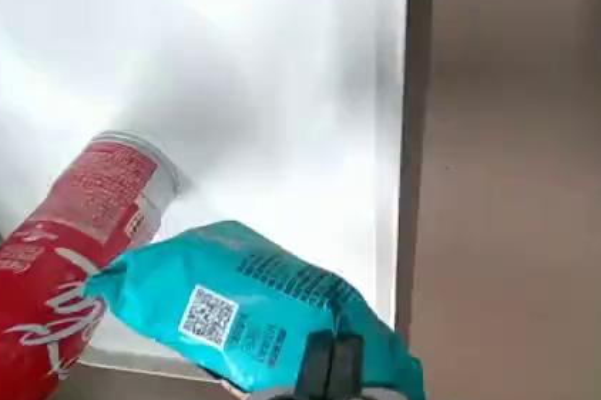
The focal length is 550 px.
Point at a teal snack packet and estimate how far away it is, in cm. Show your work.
Location: (215, 292)
Endpoints: (236, 384), (303, 260)
Size in pixels = sqrt((303 - 236)**2 + (384 - 260)**2) = 141 px
Physical size ~ 4.0 cm
Depth = focal length * physical size / size in pixels = 550 * 4.0 / 141 = 15.6 cm
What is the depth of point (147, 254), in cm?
16.7
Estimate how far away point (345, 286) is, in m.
0.162
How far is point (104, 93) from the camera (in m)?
0.270
